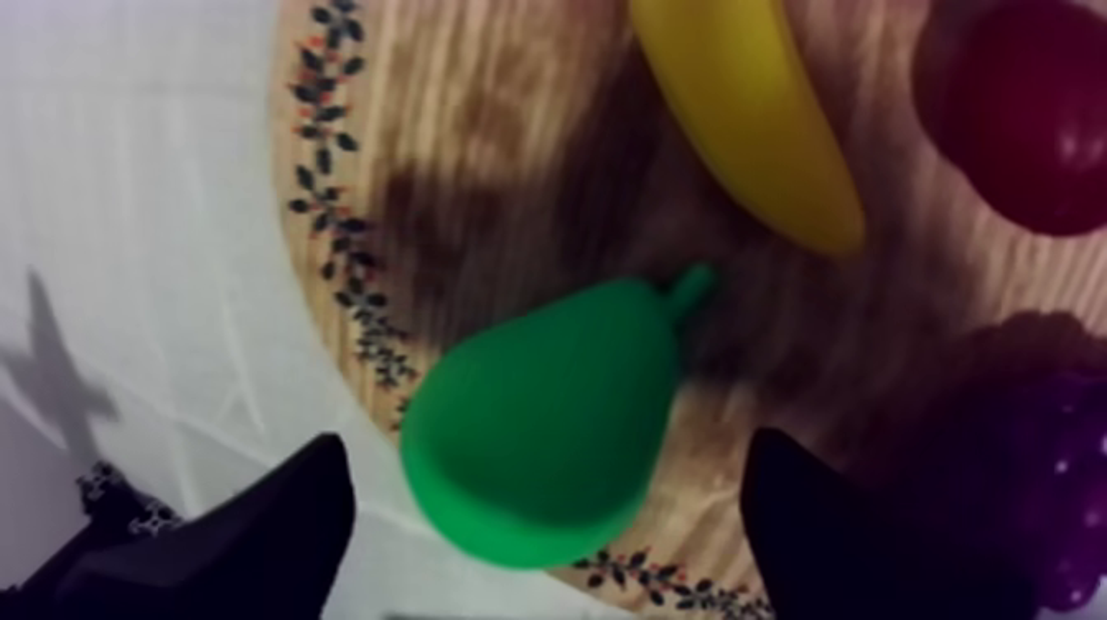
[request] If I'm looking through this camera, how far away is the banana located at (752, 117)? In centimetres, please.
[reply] 11.5 cm from the camera.
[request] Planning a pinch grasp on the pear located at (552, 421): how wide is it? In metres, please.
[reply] I'd put it at 0.059 m.
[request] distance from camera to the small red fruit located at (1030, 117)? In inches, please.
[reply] I'd estimate 3.5 in.
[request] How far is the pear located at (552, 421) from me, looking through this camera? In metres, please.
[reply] 0.139 m or so.
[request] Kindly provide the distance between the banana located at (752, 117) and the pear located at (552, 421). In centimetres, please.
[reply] They're about 7.6 cm apart.
